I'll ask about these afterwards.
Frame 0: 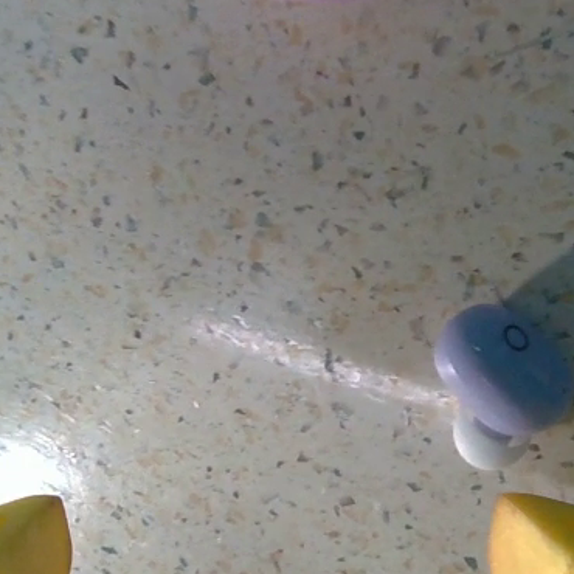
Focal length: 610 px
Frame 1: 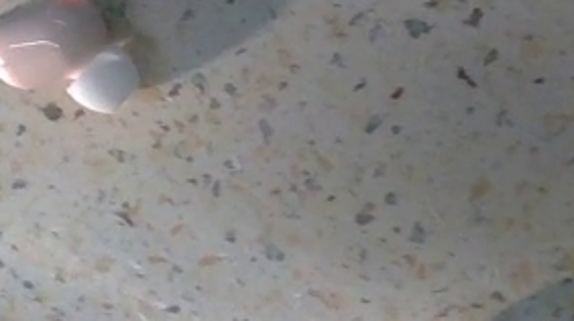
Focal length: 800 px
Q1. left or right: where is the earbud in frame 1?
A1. Left

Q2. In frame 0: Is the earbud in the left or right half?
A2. Right

